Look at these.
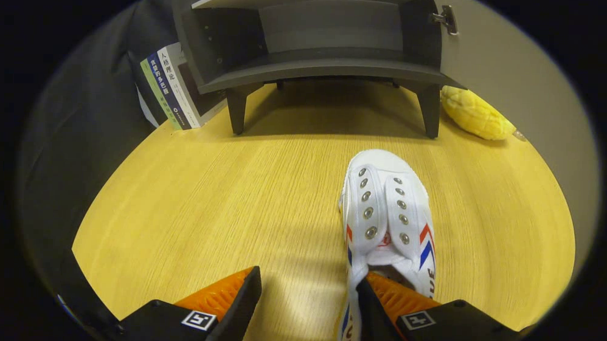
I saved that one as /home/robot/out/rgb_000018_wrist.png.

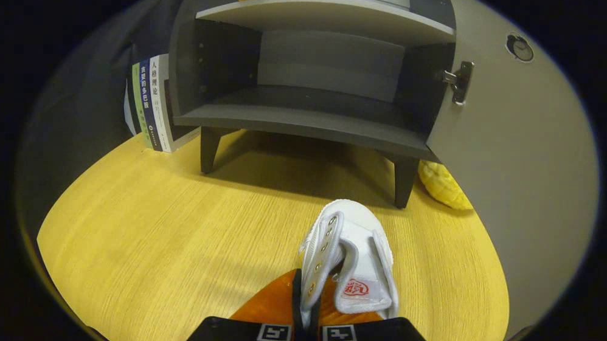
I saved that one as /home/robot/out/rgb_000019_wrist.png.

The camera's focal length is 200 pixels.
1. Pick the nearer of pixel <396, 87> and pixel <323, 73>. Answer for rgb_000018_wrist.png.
pixel <323, 73>
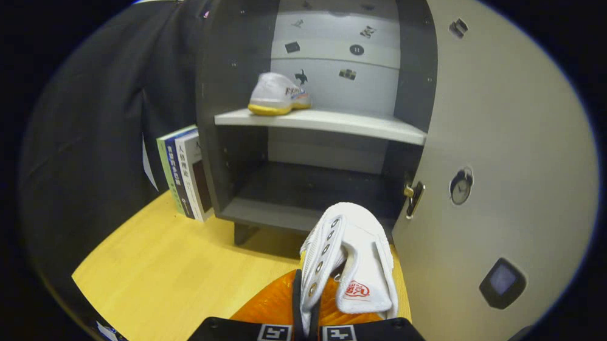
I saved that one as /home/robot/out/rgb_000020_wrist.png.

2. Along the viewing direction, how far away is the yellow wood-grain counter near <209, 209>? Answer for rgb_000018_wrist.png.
roughly 0.230 metres
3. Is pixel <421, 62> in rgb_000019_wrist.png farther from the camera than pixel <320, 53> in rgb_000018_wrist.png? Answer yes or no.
no
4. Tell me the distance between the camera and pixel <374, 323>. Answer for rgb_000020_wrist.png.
roughly 0.056 metres
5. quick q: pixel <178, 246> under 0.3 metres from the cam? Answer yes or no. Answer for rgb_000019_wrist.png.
yes
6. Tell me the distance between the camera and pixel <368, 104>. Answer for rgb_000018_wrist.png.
roughly 0.349 metres
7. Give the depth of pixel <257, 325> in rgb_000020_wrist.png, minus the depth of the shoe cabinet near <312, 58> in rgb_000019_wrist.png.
-0.336 metres
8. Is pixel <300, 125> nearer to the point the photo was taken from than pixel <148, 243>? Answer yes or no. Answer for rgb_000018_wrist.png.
no
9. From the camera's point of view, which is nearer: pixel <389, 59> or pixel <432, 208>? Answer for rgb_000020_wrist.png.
pixel <432, 208>
